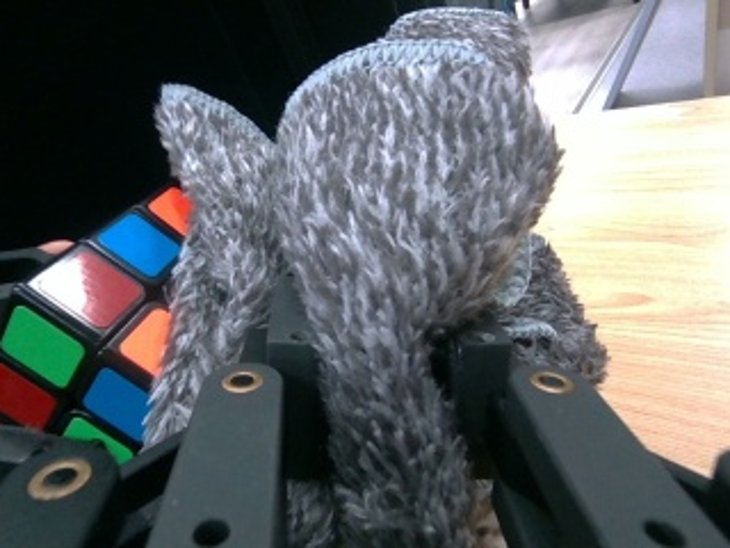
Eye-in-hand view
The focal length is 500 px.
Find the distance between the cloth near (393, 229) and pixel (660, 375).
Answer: around 21.6 centimeters
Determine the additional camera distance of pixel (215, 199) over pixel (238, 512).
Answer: around 5.6 centimeters
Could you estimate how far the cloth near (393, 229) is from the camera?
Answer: around 7.6 centimeters
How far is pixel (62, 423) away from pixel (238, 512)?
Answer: around 12.4 centimeters
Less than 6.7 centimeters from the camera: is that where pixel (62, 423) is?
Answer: no
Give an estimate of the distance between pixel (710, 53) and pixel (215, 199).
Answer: around 161.6 centimeters
